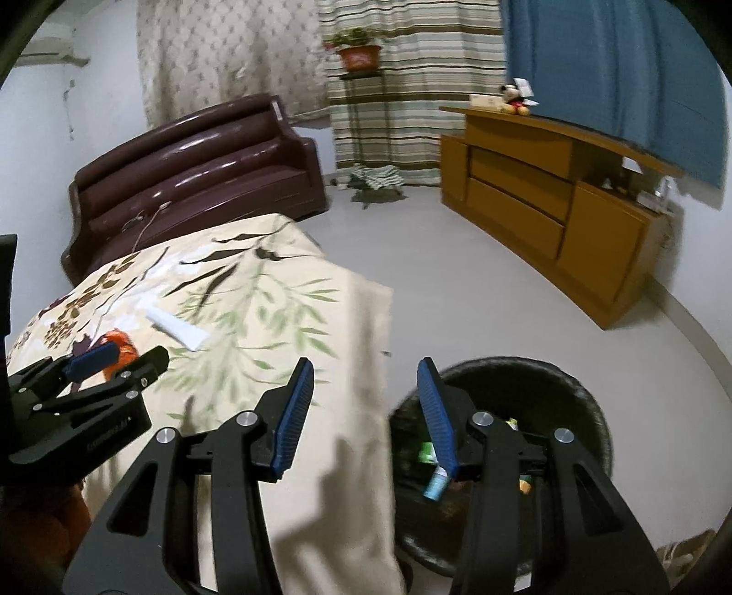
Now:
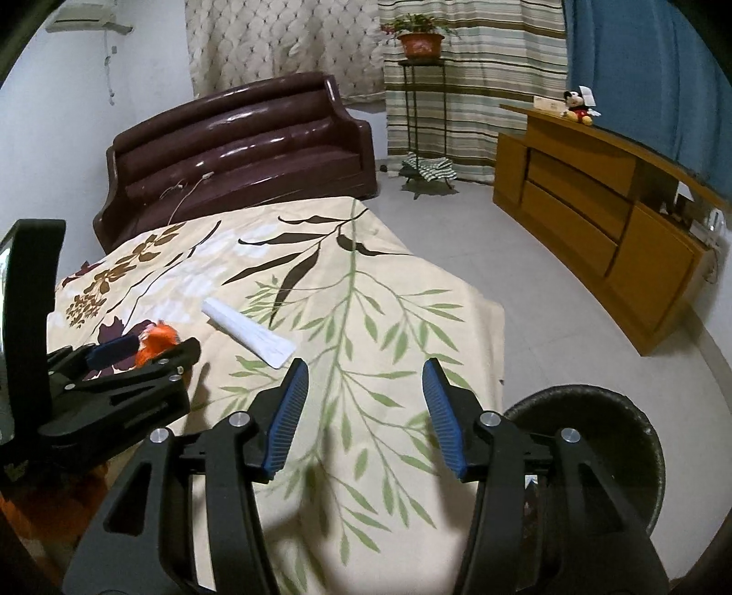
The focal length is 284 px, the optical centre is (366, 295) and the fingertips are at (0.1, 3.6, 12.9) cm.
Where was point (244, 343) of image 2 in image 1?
[173, 336]
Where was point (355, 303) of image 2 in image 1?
[255, 297]
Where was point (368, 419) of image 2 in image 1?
[250, 380]
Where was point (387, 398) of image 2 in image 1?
[265, 363]
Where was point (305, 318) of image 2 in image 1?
[218, 313]
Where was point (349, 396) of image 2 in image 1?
[239, 365]
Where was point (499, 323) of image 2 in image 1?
[385, 302]
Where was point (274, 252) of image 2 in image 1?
[206, 267]
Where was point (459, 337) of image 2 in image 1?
[331, 314]
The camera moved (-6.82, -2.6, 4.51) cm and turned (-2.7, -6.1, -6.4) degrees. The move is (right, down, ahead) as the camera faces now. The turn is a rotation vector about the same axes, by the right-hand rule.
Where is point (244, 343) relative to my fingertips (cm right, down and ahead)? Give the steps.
Match in image 1: (173, 336)
Lens distortion: noticeable, but triangulation still works here
Corrected for the turn = (173, 336) rotated by (2.7, 6.1, 6.4) degrees = (213, 302)
Shift in y = 302 − 343 = -41 px
Pixels from centre = 302 − 295 = 7 px
Depth = (focal length × move down − pixels from centre × move ahead) ÷ shift = (284 × (-2.6) − 7 × 4.51) ÷ (-41) = (-738.4 − 31.57) ÷ (-41) = -769.97 ÷ (-41) = 18.8 cm
Right of the camera ≈ -8.8 cm
Down from the camera ≈ 3.4 cm
Offset = (right, down, depth) − fingertips = (-8.8, 3.4, 18.8) − (0.1, 3.6, 12.9) = (-8.9, -0.2, 5.9) cm
Would the fingertips close on that exact spot? no
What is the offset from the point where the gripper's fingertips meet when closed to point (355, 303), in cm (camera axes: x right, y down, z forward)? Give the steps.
Match in image 1: (255, 297)
Lens distortion: too large to triangulate
Estimated depth ≈ 21.7 cm
Right of the camera = (x − centre x) × depth ÷ focal length = (355 − 366) × 21.7 ÷ 284 = -0.8 cm
Down from the camera = (y − centre y) × depth ÷ focal length = (303 − 295) × 21.7 ÷ 284 = 0.6 cm
Offset = (right, down, depth) − fingertips = (-0.8, 0.6, 21.7) − (0.1, 3.6, 12.9) = (-0.9, -3.0, 8.8) cm
Would the fingertips close on that exact spot? no
